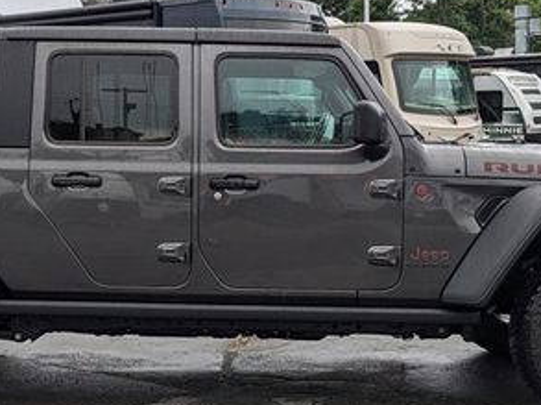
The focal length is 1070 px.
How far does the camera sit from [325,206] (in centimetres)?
555

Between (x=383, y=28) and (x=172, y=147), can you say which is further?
(x=383, y=28)

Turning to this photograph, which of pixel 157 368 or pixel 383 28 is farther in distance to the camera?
pixel 383 28

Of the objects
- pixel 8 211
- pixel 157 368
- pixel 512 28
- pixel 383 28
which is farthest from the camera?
pixel 512 28

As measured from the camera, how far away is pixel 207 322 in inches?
220

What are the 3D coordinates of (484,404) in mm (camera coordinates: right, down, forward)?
(1199, 1134, 6161)

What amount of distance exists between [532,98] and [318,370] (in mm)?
20158

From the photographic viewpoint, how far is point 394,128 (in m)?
5.61

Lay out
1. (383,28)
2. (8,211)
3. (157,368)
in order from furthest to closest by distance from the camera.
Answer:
(383,28) > (157,368) > (8,211)

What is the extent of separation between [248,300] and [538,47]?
174 ft

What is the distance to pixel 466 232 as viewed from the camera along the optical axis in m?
5.61

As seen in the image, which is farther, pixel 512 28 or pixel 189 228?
pixel 512 28

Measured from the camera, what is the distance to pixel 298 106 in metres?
5.68

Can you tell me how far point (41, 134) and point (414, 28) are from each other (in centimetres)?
1371

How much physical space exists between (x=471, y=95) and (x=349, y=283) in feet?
45.0

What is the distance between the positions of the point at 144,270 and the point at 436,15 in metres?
41.0

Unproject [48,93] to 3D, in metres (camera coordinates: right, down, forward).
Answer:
(-1.18, -0.58, 5.61)

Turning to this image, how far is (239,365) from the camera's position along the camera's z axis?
706 centimetres

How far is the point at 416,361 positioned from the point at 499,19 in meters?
41.6

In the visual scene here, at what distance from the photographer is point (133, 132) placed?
5.59 m

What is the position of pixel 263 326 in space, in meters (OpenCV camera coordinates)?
(-0.04, 0.65, 5.60)

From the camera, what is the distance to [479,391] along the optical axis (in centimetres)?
647

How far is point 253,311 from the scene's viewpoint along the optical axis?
18.3 feet
